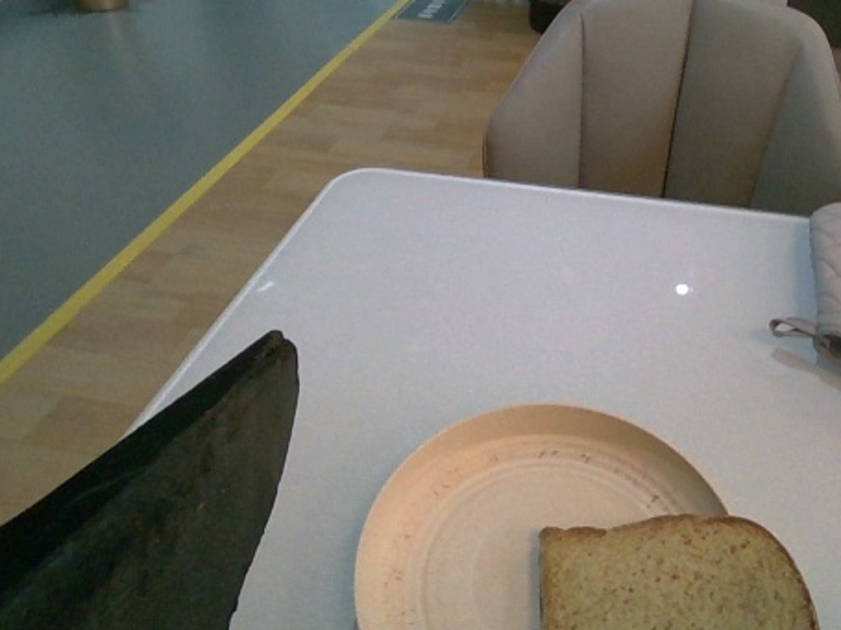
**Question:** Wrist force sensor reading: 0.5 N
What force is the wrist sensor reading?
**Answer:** 0.5 N

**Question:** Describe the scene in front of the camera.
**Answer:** A white table with rounded corners has a round, pale orange plate on it, with a slice of bread at the plate's right side. A padded chair stands at the far side of the table, and a quilted item with a loop lies at the table's right edge. A dark gripper finger reaches in from the left, and the floor beyond is part wood-patterned and part grey-blue, with a yellow line between.

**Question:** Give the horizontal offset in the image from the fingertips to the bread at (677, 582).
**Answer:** Right by 2.8 inches

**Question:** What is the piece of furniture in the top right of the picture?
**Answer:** It is a padded chair.

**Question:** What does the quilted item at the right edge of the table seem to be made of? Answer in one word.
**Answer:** Fabric

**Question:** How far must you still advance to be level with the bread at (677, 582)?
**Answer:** ~6.3 inches

